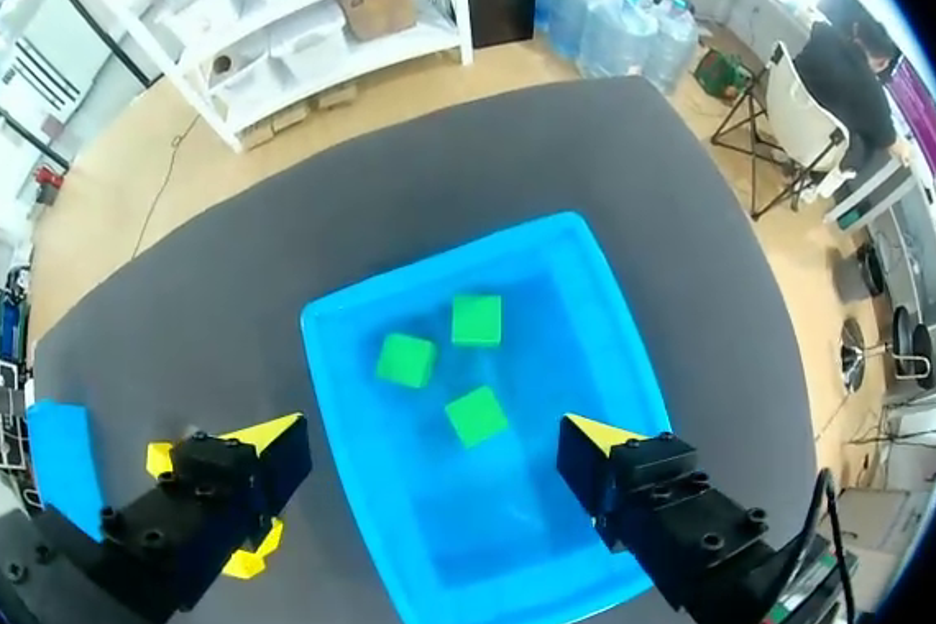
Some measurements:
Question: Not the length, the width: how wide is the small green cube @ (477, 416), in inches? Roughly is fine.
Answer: 1 in

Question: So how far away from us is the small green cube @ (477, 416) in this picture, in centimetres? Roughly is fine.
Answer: 19 cm

